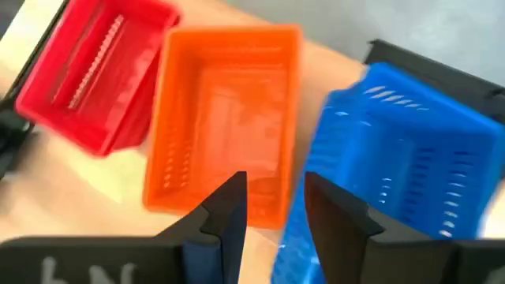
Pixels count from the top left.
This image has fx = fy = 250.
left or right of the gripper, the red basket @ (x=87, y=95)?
Left
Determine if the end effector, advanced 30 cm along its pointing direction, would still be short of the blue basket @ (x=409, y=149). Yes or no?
No
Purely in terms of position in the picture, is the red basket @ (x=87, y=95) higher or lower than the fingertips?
Higher
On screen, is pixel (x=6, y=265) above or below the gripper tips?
Below
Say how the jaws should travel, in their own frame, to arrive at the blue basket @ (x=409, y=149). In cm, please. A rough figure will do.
13 cm right, then 3 cm down, then 11 cm forward
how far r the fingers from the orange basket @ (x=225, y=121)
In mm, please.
151 mm
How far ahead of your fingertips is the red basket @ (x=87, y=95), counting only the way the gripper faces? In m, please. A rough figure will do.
0.19 m
